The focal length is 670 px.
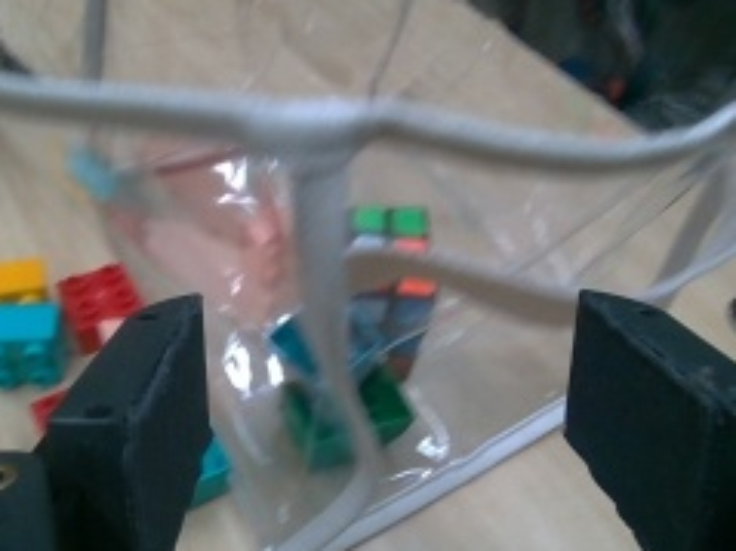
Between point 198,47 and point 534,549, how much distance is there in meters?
0.406

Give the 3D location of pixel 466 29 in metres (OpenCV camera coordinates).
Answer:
(0.084, -0.213, 0.590)

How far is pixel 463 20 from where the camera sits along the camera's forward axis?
602 millimetres

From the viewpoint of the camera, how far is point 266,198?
1.272 ft

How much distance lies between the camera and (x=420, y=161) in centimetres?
44.1

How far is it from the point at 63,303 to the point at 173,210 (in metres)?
0.092

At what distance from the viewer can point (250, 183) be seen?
1.298 feet

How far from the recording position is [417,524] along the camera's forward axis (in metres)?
0.270

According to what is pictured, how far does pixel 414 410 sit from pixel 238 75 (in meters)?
0.289

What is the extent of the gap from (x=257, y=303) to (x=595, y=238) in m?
0.214

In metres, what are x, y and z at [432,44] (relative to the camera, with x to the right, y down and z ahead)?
(0.052, -0.190, 0.559)

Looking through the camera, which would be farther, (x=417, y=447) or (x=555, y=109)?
(x=555, y=109)

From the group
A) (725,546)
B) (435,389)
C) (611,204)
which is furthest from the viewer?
(611,204)

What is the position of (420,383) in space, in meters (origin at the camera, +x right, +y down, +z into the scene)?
(0.024, 0.051, 0.319)

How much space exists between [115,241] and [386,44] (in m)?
0.300

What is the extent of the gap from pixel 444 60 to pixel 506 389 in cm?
31.7

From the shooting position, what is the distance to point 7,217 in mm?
345

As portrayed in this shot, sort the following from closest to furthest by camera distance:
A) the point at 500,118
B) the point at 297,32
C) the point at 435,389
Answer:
the point at 435,389 → the point at 500,118 → the point at 297,32

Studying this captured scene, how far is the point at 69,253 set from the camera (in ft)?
1.099

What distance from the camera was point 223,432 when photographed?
28.2 cm

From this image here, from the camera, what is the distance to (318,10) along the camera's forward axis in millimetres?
568

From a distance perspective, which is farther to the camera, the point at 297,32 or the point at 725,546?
the point at 297,32

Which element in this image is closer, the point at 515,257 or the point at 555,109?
the point at 515,257
